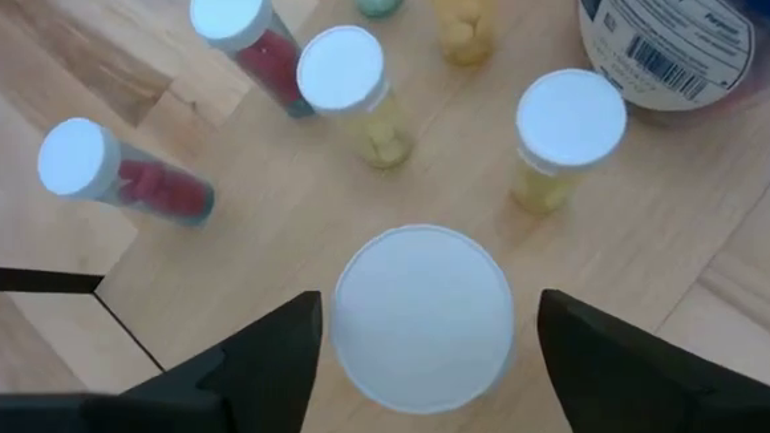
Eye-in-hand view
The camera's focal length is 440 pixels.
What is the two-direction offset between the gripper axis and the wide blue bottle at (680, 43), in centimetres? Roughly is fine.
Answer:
Move 8 cm to the right and 6 cm up.
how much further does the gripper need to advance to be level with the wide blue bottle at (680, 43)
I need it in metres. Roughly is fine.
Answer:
Estimated 0.05 m.
